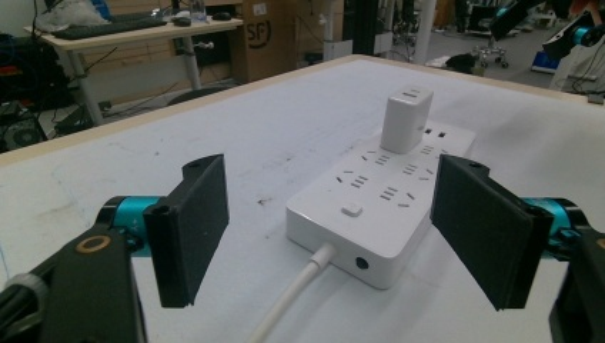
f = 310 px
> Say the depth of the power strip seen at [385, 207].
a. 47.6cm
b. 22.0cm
b.
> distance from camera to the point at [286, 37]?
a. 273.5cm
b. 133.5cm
a.
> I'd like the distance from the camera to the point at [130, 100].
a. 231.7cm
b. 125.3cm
a.
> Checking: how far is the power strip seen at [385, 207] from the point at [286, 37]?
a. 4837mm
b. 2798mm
b.
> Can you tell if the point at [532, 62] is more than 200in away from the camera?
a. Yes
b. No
b.
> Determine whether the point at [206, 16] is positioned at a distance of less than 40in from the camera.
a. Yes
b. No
b.
